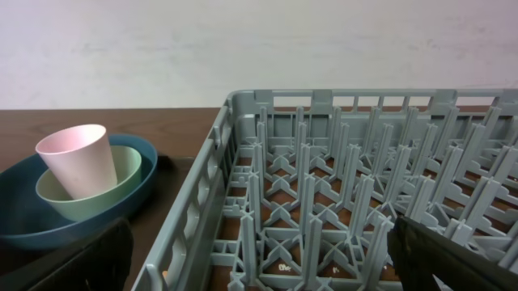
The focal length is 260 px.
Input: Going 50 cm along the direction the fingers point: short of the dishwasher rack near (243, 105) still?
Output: no
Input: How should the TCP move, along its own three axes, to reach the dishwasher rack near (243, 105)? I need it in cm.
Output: left by 2.4, down by 5.0, forward by 34.6
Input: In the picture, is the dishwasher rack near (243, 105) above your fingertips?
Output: yes
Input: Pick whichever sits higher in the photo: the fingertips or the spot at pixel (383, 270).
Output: the fingertips
